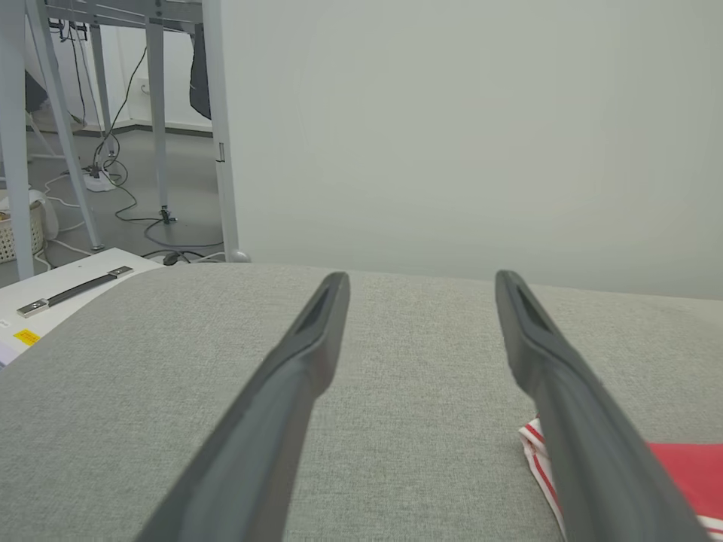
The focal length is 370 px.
> Is the distance from the camera to the surface at [318, 476] greater than the distance to the surface at [234, 120]?
no
> how far is it the surface at [318, 476] to the surface at [514, 486]
They're about 12.1cm apart.
> Depth reading at the surface at [353, 517]?
Roughly 20.7cm from the viewpoint.
> Tell me how far it is between the surface at [187, 391] and the surface at [353, 517].
Somewhere around 15.1cm.
> distance from the surface at [315, 68] to the surface at [234, 120]?
The distance is about 15.9cm.
> depth from camera for the surface at [187, 391]
Close to 28.3cm.
> Distance of the surface at [180, 400] from the lens?
It's about 27.4cm away.
